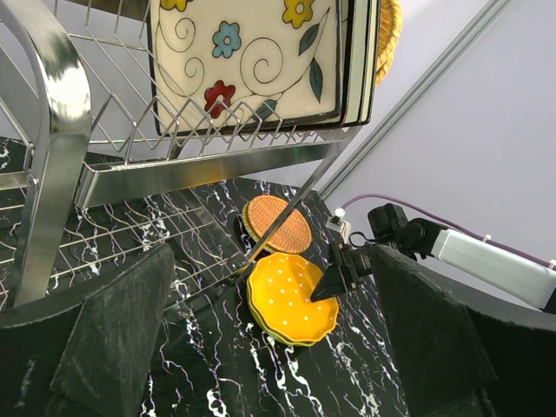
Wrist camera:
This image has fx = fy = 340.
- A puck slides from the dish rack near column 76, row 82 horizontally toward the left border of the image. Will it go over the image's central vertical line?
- No
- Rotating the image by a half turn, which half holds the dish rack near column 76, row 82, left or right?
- Right
